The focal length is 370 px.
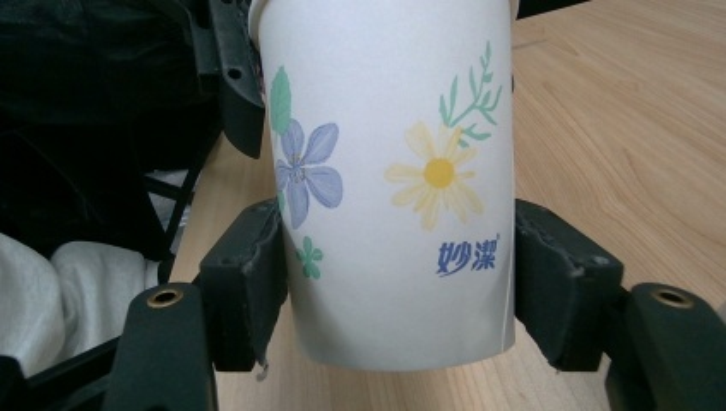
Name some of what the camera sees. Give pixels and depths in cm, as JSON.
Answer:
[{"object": "white flower-printed paper cup", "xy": [389, 172], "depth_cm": 6.8}]

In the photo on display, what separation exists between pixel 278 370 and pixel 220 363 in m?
0.153

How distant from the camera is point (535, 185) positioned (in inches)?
10.47

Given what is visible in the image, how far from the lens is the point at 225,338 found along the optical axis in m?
0.068

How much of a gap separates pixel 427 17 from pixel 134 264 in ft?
1.220

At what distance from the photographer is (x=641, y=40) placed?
1.243 feet

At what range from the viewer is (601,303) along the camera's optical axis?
0.066m

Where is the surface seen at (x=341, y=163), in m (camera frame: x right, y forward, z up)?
(-0.004, 0.069, 0.008)

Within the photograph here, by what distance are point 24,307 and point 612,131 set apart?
1.454ft

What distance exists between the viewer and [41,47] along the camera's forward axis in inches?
10.95

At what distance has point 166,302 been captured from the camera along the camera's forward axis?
0.065 m

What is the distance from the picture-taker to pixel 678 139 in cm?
26.9

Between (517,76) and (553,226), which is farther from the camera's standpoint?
(517,76)

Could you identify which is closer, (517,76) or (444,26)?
(444,26)

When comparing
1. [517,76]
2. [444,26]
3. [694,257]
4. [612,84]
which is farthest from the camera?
[517,76]

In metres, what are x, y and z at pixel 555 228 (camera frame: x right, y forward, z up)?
(0.041, 0.079, -0.005)

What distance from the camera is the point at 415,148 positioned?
67mm

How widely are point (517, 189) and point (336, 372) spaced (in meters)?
0.176
